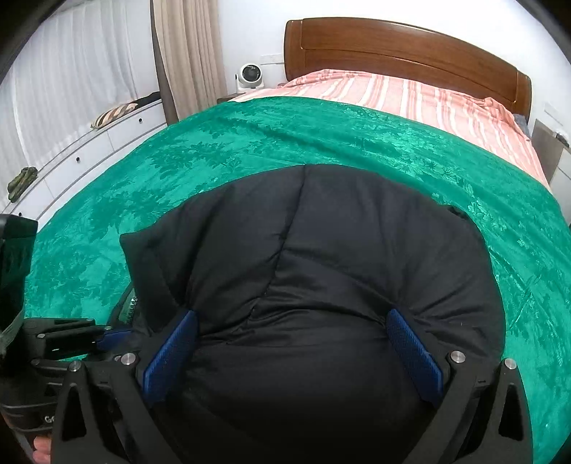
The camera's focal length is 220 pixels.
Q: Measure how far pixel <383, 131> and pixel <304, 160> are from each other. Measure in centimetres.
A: 32.6 cm
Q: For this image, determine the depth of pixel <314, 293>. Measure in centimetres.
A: 12.7 cm
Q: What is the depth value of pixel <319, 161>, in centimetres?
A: 38.3 cm
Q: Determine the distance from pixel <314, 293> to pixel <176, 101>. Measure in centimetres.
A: 212.0 cm
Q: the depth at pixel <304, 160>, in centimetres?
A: 38.8 cm
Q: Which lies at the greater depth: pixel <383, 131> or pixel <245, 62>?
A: pixel <245, 62>
